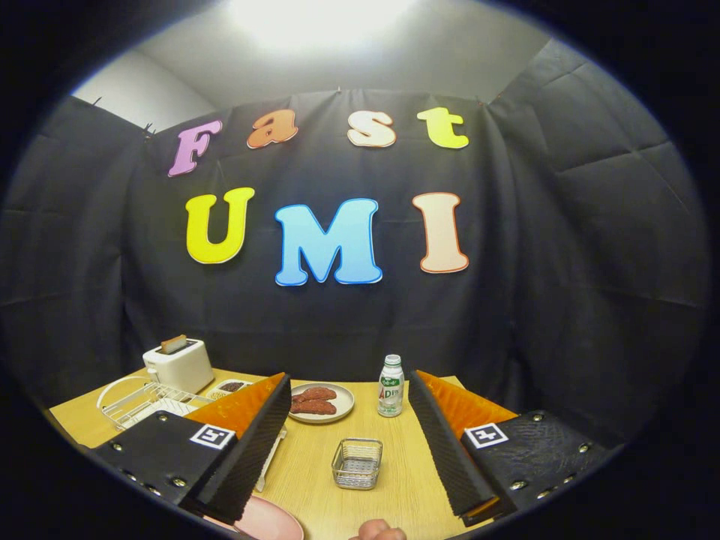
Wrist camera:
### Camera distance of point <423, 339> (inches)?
28.8 inches

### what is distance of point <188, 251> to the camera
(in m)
0.768 meters

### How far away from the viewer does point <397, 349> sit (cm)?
73.1 centimeters

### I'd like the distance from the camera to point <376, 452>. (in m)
0.307 meters

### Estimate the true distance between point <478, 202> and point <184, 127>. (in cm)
142.9 centimeters

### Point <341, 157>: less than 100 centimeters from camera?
yes

